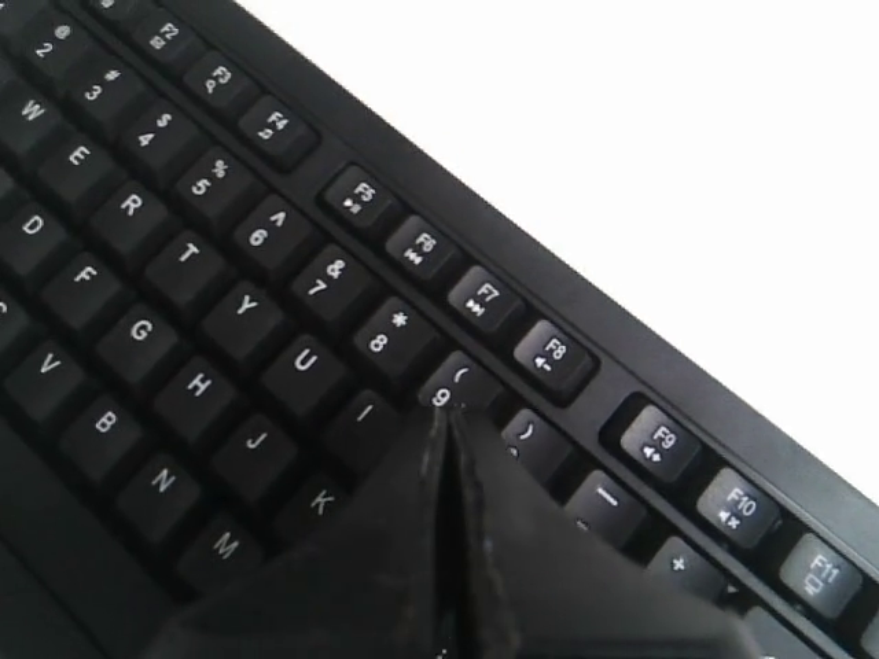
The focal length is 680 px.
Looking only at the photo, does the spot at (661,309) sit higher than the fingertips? yes
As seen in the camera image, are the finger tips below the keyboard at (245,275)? yes
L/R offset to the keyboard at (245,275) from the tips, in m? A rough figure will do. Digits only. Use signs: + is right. -0.05
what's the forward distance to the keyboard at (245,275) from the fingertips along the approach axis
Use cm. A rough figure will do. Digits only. 5
